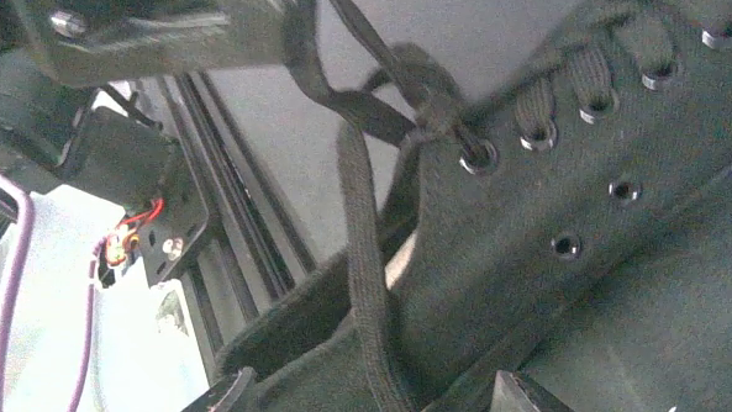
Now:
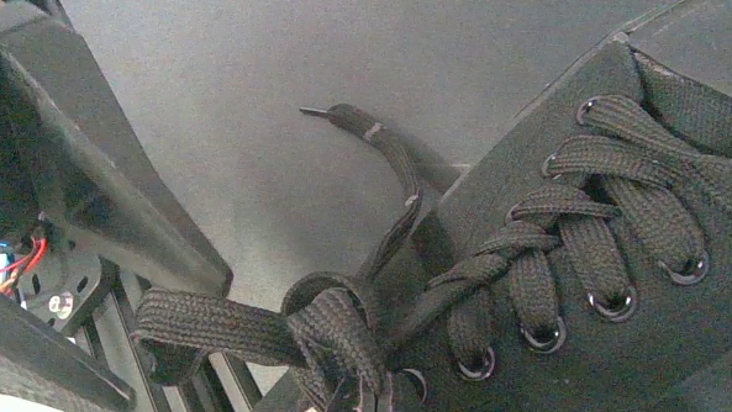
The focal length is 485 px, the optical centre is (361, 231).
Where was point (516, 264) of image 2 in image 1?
[573, 60]
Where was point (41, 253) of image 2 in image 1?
[159, 210]
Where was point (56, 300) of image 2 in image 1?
[169, 243]
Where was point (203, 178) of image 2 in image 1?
[299, 133]
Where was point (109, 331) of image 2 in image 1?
[211, 269]
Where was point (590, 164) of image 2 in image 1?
out of view
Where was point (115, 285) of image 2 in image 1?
[218, 232]
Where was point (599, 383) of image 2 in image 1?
[653, 142]
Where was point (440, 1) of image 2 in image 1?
out of view
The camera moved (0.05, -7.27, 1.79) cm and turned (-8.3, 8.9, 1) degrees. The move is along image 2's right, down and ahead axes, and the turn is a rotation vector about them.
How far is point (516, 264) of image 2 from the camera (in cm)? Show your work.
In image 1: (573, 60)
Lens distortion: small
Corrected for the turn = (573, 60) rotated by (8.3, -8.9, -1) degrees = (495, -15)
Disparity in y = -15 − 264 = -279 px
Pixels from centre = -15 − 231 = -246 px
Depth = (focal length × move down − pixels from centre × move ahead) ÷ disparity = (485 × (-7.27) − (-246) × 1.79) ÷ (-279) = (-3525.95 − (-440.34)) ÷ (-279) = -3085.61 ÷ (-279) = 11.1 cm
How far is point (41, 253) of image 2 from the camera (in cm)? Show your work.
In image 1: (159, 210)
Lens distortion: small
Corrected for the turn = (159, 210) rotated by (8.3, -8.9, -1) degrees = (58, 138)
Disparity in y = 138 − 253 = -115 px
Pixels from centre = 138 − 231 = -93 px
Depth = (focal length × move down − pixels from centre × move ahead) ÷ disparity = (485 × (-7.27) − (-93) × 1.79) ÷ (-115) = (-3525.95 − (-166.47)) ÷ (-115) = -3359.48 ÷ (-115) = 29.2 cm
